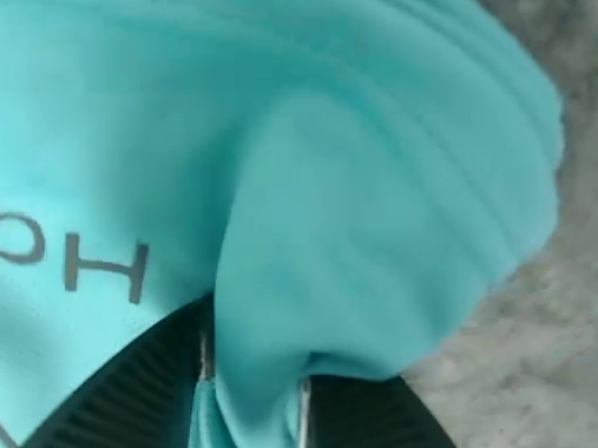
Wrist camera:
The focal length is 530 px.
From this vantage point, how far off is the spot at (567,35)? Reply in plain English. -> Measured from the camera, the spot at (567,35) is 9.5cm away.
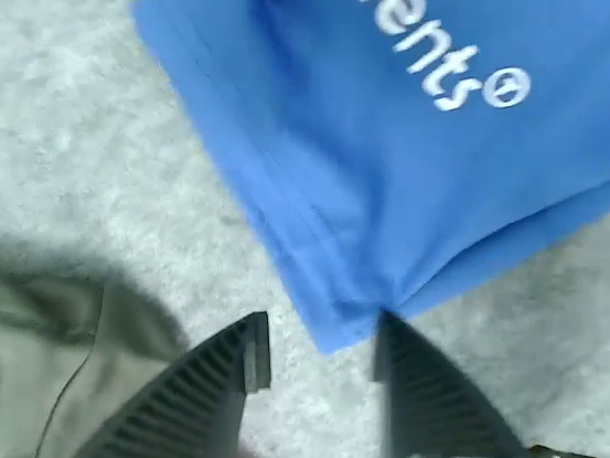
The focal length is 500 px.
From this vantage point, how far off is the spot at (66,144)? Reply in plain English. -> Measured from the camera, the spot at (66,144) is 19.1cm away.
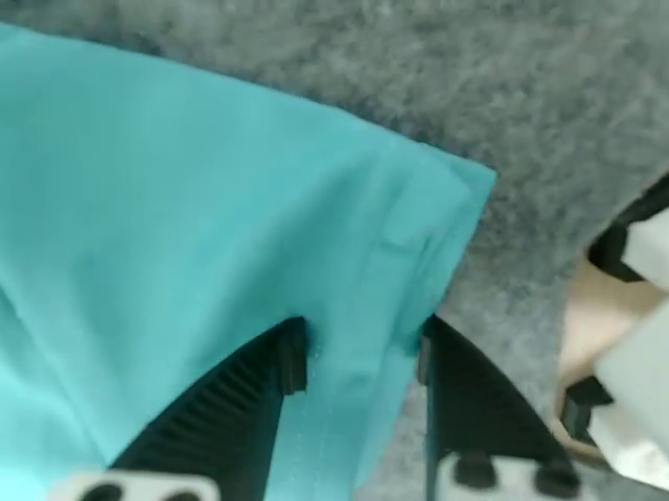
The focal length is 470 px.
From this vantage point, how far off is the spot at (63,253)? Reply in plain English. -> Measured from the camera, the spot at (63,253) is 10.5cm away.
